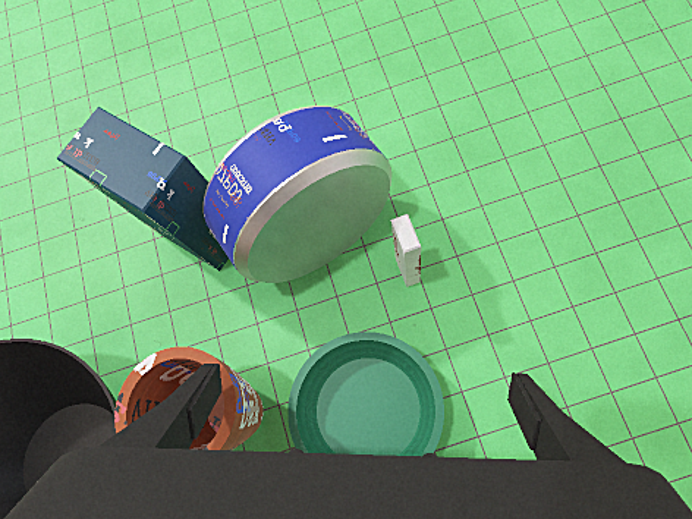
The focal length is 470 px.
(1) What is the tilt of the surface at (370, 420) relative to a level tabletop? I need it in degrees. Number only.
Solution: 0
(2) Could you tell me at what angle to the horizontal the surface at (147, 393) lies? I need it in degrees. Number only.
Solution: 84
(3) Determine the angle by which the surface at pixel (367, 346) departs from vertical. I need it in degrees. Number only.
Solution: 26
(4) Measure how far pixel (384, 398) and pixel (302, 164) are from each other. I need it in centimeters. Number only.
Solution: 12
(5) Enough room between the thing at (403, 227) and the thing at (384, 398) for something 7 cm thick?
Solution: No
